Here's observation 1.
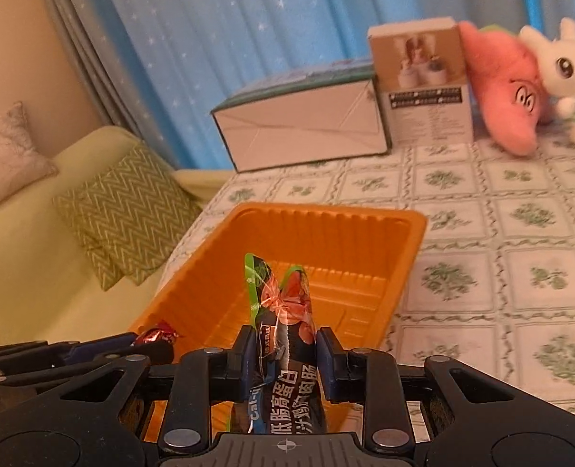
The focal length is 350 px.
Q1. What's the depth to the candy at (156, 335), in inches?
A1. 8.0 inches

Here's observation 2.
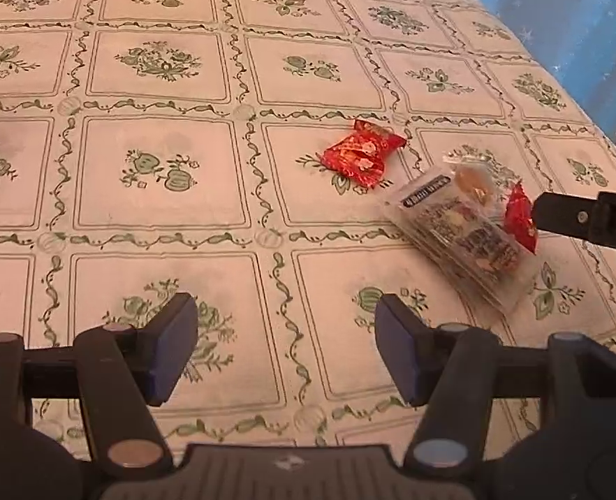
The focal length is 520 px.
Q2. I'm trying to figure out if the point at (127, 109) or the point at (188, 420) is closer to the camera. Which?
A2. The point at (188, 420)

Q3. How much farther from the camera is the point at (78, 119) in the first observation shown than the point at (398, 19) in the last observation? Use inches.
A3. 35.5 inches

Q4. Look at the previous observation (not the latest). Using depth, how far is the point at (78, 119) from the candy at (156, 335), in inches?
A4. 59.0 inches

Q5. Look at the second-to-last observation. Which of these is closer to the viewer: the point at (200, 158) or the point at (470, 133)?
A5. The point at (470, 133)

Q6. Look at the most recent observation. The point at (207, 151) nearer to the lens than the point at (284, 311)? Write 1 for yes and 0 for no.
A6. 0

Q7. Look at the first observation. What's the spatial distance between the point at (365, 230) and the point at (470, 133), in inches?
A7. 11.5 inches

